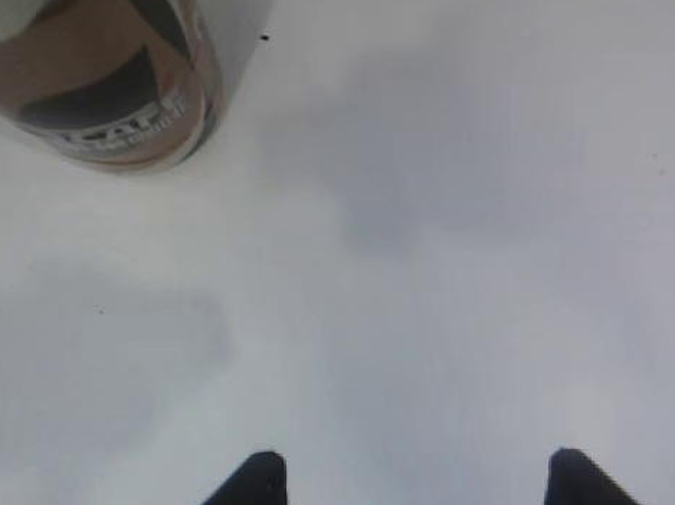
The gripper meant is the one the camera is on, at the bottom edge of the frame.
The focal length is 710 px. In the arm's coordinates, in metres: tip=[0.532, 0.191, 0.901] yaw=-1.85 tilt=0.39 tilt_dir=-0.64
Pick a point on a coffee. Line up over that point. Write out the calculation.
Coffee: pixel (95, 79)
Going straight down, the gripper lands at: (360, 404)
Gap right in the image ≈ -0.062 m
Gap up in the image ≈ 0.079 m
Image right, in the arm's axes = (cos(yaw), sin(yaw)) = (cos(-1.85), sin(-1.85)) = (-0.276, -0.961)
Image up, in the arm's axes = (-sin(yaw), cos(yaw)) = (0.961, -0.276)
Move = gap right × image right + gap up × image up = -0.062 × (-0.276, -0.961) + 0.079 × (0.961, -0.276) = (0.093, 0.038) m
New position = tip + move = (0.532, 0.191) + (0.093, 0.038) = (0.625, 0.229) m
Length of the move = √(0.093² + 0.038²) = 0.100 m
Lined up before the move (within 0.02 m)? 0.100 ≥ 0.02, so no
